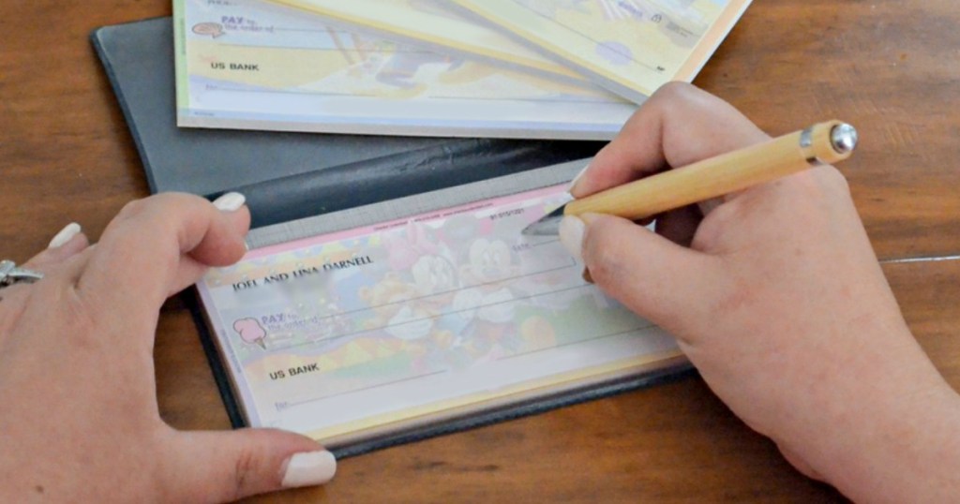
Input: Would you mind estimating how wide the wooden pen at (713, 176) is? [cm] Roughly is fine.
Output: 1cm.
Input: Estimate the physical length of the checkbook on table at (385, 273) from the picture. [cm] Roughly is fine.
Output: 22cm.
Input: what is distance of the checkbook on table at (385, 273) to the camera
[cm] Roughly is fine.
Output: 48cm.
